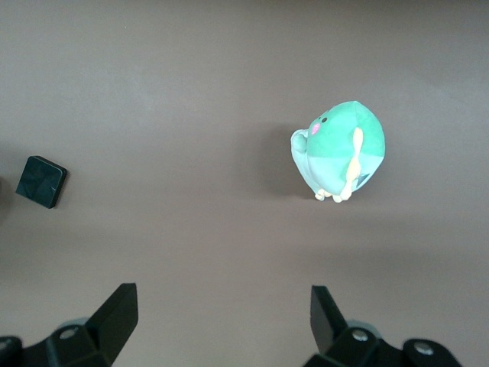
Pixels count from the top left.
- For my lab report, what is the width of the green plush @ x=338, y=153? [centimeters] Write numbers in words.
- eleven centimetres
- What's the distance from my viewpoint to the green plush @ x=338, y=153? [centimeters] Write numbers in words.
- thirty-eight centimetres
